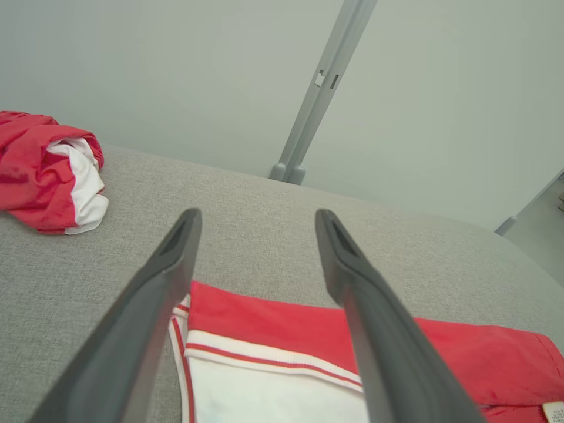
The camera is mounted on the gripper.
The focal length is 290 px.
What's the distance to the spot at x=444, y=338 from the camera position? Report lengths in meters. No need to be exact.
0.31 m
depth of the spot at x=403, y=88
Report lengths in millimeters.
702 mm
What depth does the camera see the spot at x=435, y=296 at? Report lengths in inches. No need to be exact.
15 in
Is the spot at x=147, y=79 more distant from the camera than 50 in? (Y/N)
N
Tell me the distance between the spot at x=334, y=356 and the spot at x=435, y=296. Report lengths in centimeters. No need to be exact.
20 cm
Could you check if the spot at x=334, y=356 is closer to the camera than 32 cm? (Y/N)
Y
